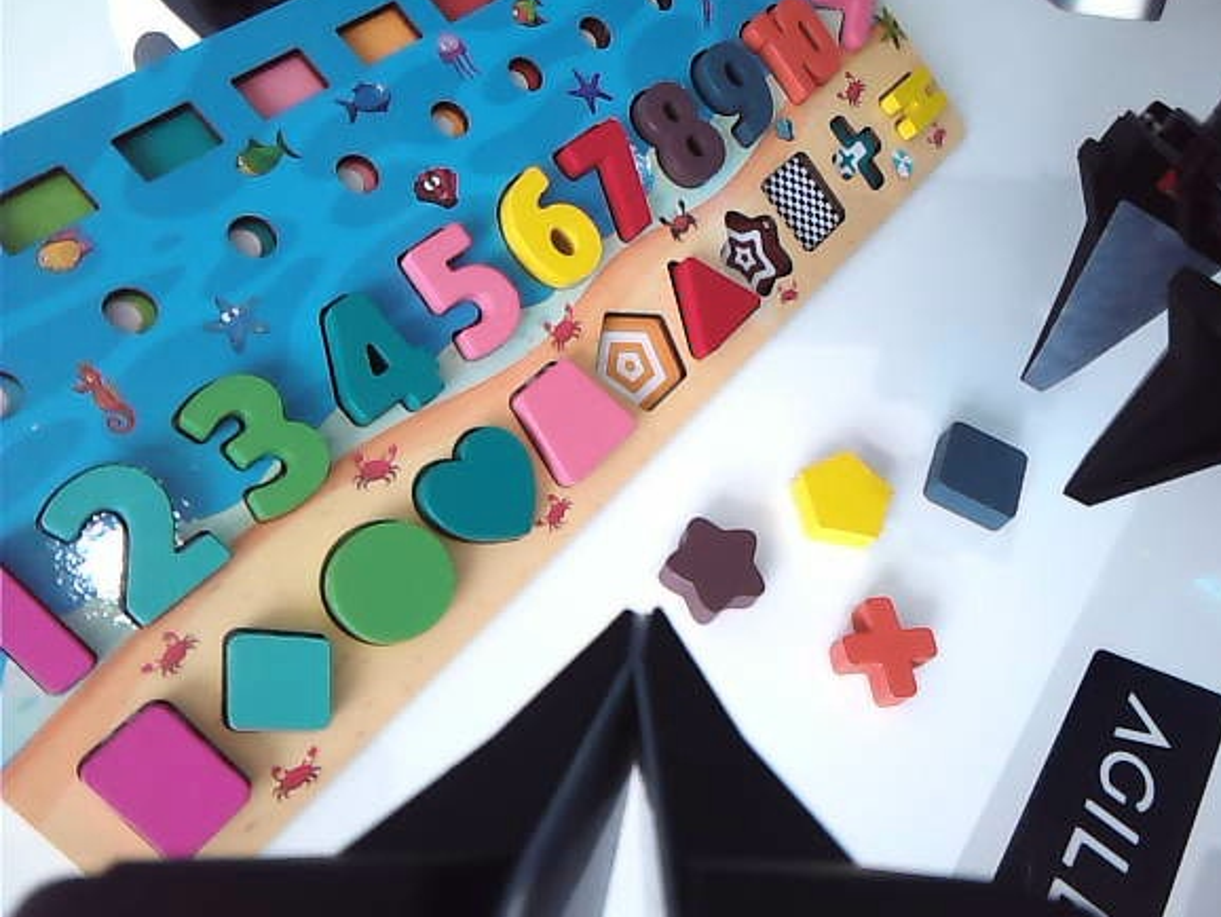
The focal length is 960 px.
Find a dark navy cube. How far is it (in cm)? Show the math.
Location: (974, 478)
Edge pixels: (934, 455), (1019, 497)
Apparent size = √((1019 - 934)² + (497 - 455)²) = 95 px
True size ≈ 3.6 cm
Distance from the camera = focal length · true size / apparent size = 960 · 3.6 / 95 = 36.4 cm
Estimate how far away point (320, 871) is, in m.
0.047
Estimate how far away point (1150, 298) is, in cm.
30.3
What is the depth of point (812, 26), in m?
0.414
